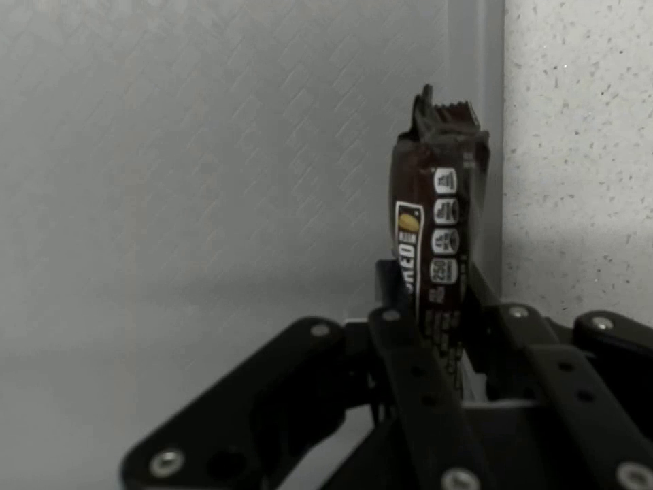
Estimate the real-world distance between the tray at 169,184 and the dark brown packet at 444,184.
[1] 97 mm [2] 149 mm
[2]
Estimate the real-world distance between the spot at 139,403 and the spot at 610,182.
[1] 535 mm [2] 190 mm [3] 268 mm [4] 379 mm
[3]
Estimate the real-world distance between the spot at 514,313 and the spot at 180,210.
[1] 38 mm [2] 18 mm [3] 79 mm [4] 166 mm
[4]
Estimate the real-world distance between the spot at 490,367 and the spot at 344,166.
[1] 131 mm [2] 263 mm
[1]
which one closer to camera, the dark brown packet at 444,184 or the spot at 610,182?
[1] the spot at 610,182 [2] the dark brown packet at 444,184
[2]
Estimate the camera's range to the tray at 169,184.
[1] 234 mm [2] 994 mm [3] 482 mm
[1]
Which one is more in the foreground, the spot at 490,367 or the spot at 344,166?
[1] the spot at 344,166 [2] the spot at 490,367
[2]
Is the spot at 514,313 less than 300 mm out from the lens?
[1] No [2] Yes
[2]
